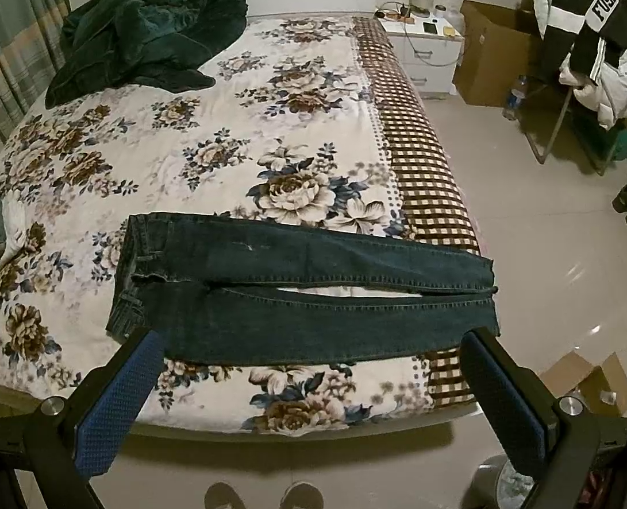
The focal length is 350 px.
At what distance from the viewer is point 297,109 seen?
3.485 ft

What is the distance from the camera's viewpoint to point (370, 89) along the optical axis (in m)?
1.126

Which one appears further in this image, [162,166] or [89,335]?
[162,166]

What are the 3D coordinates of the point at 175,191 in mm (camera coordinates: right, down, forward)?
(-371, -165, 883)

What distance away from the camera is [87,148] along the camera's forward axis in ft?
3.246

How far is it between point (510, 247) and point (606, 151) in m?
1.071

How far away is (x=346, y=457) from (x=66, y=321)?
0.872m

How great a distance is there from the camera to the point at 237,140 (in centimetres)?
98.5

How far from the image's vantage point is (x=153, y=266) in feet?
2.466

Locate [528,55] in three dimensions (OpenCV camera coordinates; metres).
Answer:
(1.224, -1.094, 1.473)

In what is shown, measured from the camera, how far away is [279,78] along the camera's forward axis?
1.179 metres

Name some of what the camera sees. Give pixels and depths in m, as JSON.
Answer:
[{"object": "cardboard box", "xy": [492, 54], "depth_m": 1.537}, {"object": "nightstand", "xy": [426, 54], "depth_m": 1.592}, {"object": "clothes-laden chair", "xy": [584, 57], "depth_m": 1.067}]

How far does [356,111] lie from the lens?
1051 millimetres

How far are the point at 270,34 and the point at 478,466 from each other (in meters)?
1.948

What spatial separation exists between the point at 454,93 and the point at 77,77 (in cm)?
207.1

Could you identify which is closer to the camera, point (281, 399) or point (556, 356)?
point (281, 399)

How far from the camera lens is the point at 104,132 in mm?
1030

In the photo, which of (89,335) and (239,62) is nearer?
(89,335)
